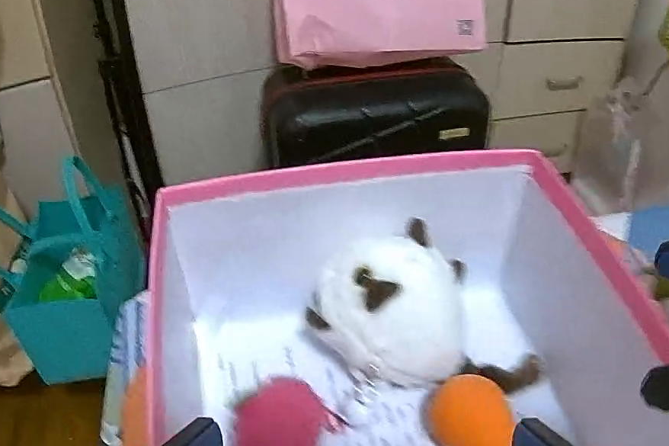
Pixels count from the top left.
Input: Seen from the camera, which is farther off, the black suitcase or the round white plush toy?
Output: The more distant is the black suitcase.
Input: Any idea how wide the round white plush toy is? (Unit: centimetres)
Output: Probably around 8.8cm.
